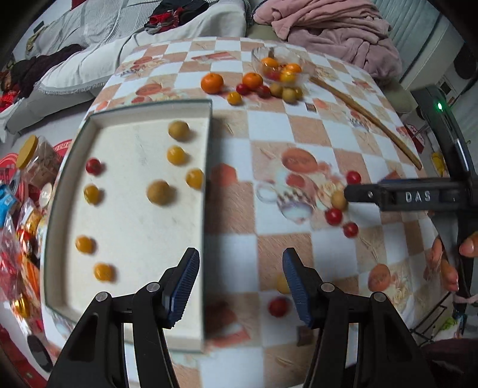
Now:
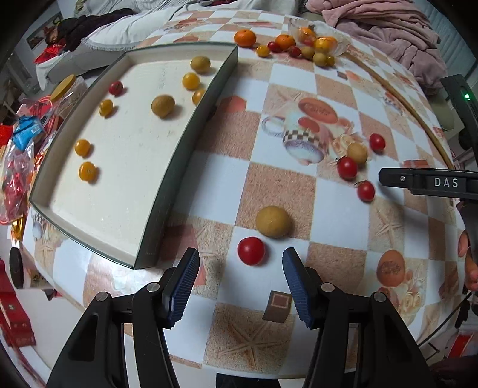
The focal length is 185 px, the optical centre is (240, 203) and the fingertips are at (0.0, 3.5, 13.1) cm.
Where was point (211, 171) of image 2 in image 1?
[226, 252]
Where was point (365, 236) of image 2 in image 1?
[354, 263]
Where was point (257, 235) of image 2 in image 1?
[278, 295]
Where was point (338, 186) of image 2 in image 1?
[328, 233]
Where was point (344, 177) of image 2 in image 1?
[332, 224]
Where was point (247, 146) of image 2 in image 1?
[250, 221]
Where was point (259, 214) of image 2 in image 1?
[275, 278]
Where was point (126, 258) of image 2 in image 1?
[191, 343]
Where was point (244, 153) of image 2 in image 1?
[250, 229]
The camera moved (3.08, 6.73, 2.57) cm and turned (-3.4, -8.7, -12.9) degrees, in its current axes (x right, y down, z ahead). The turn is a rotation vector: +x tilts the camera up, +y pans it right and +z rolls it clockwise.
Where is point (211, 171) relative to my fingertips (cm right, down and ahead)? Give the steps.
In image 1: (226, 252)
Lens distortion: small
Corrected for the turn = (226, 252) rotated by (3.4, 8.7, 12.9) degrees = (245, 239)
Disparity in y = 239 - 171 = 68 px
Pixels from centre = 239 - 203 = 36 px
Depth = (focal length * move down - pixels from centre * move ahead) / disparity = (185 * 6.73 - 36 * 2.57) / 68 = (1245.05 - 92.52) / 68 = 1152.53 / 68 = 16.9 cm
Right of the camera ~ -2.8 cm
Down from the camera ~ -3.1 cm
Offset = (right, down, depth) - fingertips = (-2.8, -3.1, 16.9) - (0.0, 3.5, 13.1) = (-2.8, -6.6, 3.8) cm
Between the fingers? no
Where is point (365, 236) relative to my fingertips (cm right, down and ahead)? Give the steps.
In image 1: (354, 263)
Lens distortion: too large to triangulate
Depth by eye ~ 14.9 cm
Right of the camera ~ 12.2 cm
Down from the camera ~ 3.2 cm
Offset = (right, down, depth) - fingertips = (12.2, 3.2, 14.9) - (0.0, 3.5, 13.1) = (12.2, -0.3, 1.8) cm
Between the fingers? no
